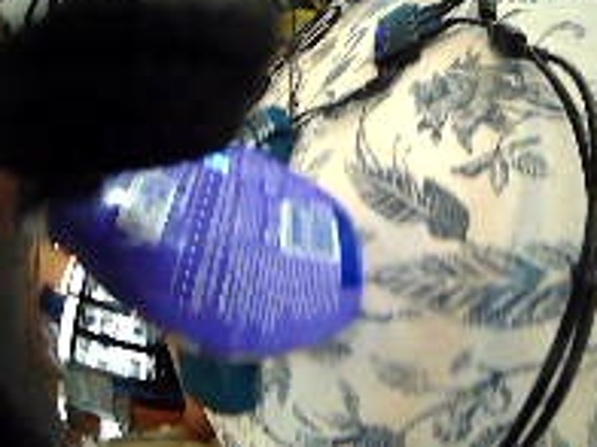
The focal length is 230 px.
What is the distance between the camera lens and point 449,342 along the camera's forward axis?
7.6 cm

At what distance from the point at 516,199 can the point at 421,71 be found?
117 mm

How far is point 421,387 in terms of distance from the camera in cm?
7.9

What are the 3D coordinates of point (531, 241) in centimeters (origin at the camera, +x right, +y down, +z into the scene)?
(8.6, 0.9, 5.8)

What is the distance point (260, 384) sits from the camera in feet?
0.602

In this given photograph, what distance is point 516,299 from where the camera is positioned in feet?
0.192

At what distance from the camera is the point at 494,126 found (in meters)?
0.078

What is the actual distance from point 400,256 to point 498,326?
0.057 m

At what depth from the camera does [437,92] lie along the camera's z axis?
11.2cm

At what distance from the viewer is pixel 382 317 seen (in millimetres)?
108

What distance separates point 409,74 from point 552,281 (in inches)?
6.37

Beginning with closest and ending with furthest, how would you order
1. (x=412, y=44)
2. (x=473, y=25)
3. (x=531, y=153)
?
(x=531, y=153)
(x=473, y=25)
(x=412, y=44)

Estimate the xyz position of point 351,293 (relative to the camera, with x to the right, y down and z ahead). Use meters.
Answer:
(0.026, 0.036, 0.111)

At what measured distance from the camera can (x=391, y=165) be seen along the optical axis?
13.1 cm

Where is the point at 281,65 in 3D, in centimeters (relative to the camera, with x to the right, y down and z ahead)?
(-5.6, -38.1, 49.0)

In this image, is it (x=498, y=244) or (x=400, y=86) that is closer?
(x=498, y=244)

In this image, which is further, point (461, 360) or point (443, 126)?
point (443, 126)

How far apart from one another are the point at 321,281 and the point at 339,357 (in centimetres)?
5.7

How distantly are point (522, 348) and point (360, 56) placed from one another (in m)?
0.278

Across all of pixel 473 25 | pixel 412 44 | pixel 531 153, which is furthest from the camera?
pixel 412 44

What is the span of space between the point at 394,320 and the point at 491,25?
18.1 centimetres

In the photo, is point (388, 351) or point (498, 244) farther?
point (388, 351)

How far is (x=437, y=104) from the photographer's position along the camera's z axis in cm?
11.1
